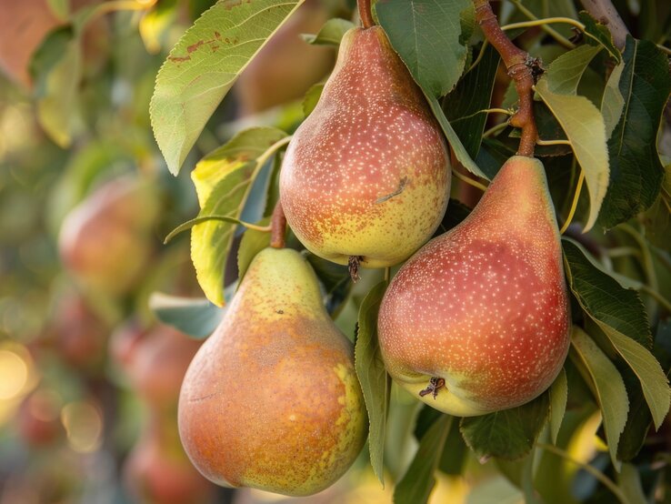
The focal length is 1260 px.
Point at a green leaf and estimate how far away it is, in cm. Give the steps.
Position in the image: (373, 375)
Edge pixels: (369, 291), (382, 482)
Apparent size = sqrt((382 - 369)^2 + (482 - 291)^2) = 191 px
Actual size: about 7.3 cm
Depth = focal length * actual size / apparent size = 1260 * 7.3 / 191 = 48.2 cm
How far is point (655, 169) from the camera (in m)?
0.474
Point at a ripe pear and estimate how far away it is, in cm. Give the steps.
Position in the image: (482, 303)
Edge pixels: (438, 408), (542, 165)
Apparent size = sqrt((542 - 438)^2 + (408 - 165)^2) = 264 px
Actual size: about 9.3 cm
Depth = focal length * actual size / apparent size = 1260 * 9.3 / 264 = 44.4 cm
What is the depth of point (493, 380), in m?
0.440
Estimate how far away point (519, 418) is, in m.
0.516
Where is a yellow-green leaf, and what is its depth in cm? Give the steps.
Position in the image: (225, 200)
Edge pixels: (200, 286), (249, 129)
Apparent size = sqrt((249 - 200)^2 + (286 - 129)^2) = 164 px
Actual size: about 7.2 cm
Depth = focal length * actual size / apparent size = 1260 * 7.2 / 164 = 55.3 cm
